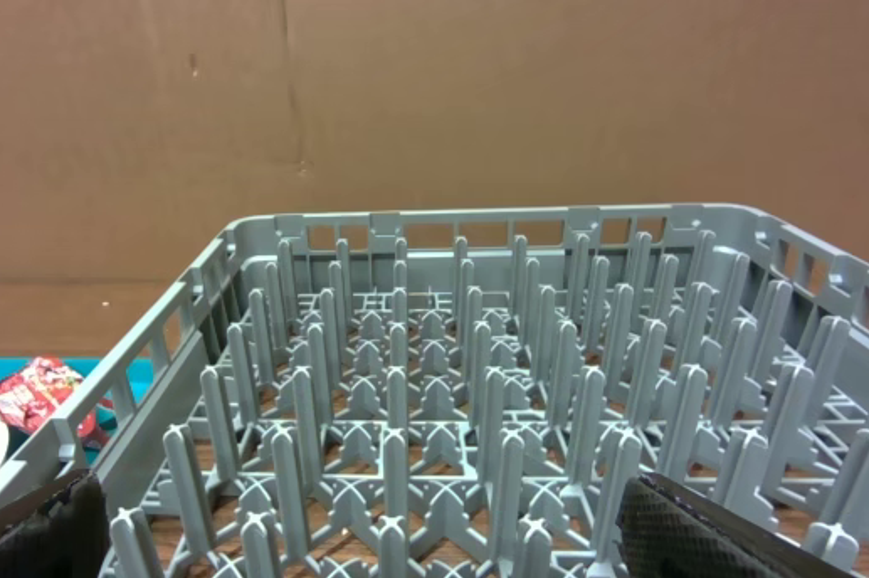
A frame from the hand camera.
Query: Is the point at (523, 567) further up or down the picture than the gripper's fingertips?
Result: Down
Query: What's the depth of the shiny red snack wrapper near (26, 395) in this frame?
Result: Around 40.8 centimeters
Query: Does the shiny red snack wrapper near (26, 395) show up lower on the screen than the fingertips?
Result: No
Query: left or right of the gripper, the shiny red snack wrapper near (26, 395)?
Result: Left
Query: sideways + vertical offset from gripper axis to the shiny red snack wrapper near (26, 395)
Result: 25.6 centimeters to the left; 16.4 centimeters down
